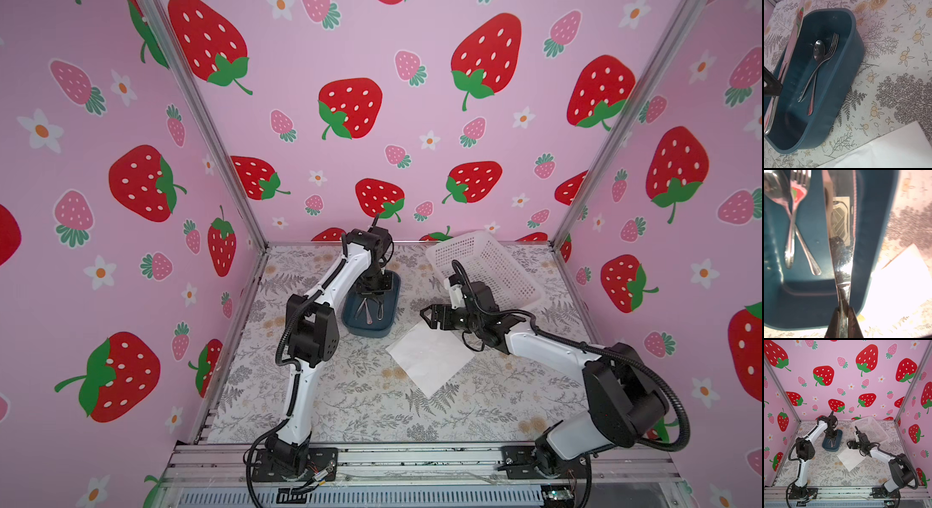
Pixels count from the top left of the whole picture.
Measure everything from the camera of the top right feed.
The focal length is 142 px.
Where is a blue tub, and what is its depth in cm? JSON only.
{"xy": [837, 103], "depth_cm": 24.0}
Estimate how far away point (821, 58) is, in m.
0.32
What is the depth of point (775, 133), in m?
0.27
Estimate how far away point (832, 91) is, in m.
0.22
